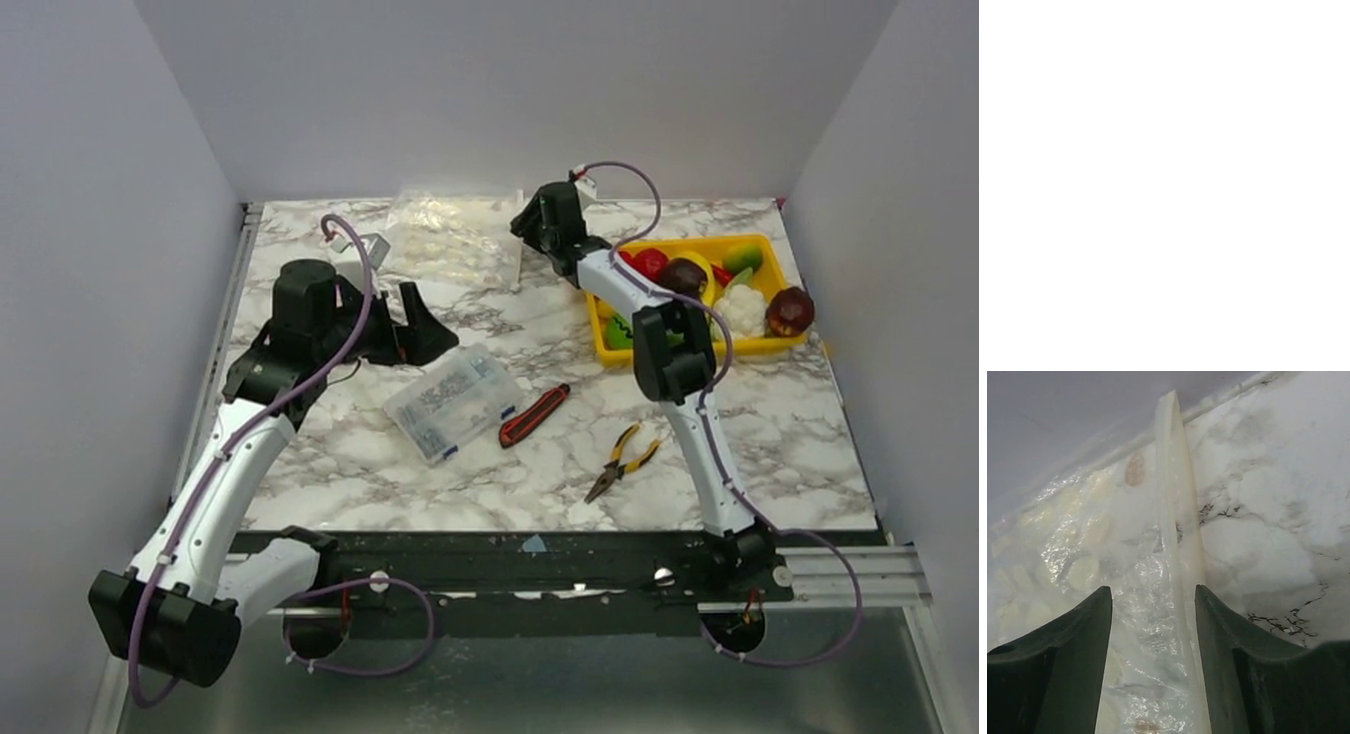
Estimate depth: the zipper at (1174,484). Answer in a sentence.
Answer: In this image, the depth of the zipper at (1174,484) is roughly 21.6 centimetres.
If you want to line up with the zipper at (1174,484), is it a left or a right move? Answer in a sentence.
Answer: In the photo, the zipper at (1174,484) is found to the right of the gripper.
